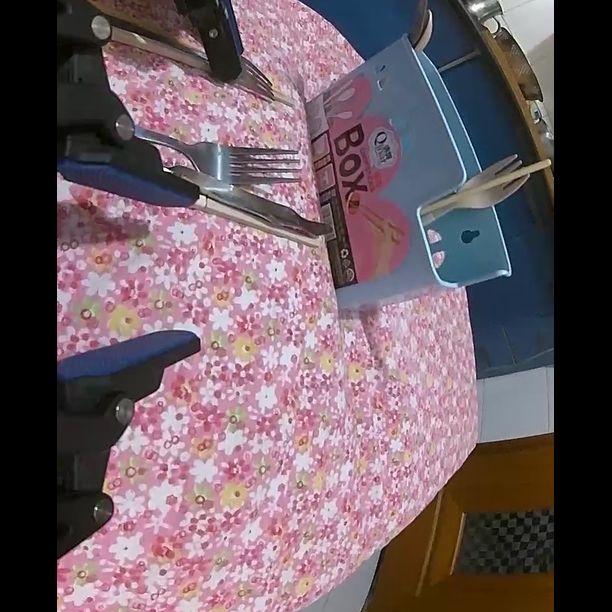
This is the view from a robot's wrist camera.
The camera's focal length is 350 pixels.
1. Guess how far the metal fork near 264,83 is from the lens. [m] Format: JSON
{"result_m": 0.221}
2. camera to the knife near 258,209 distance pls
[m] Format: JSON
{"result_m": 0.191}
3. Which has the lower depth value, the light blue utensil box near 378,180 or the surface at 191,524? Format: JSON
{"result": "surface at 191,524"}
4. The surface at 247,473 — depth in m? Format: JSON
{"result_m": 0.148}
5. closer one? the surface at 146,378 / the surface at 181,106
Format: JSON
{"result": "surface at 146,378"}
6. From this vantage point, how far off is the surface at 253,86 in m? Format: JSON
{"result_m": 0.209}
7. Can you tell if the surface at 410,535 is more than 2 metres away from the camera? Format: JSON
{"result": false}
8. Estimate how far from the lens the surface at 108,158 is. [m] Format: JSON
{"result_m": 0.068}
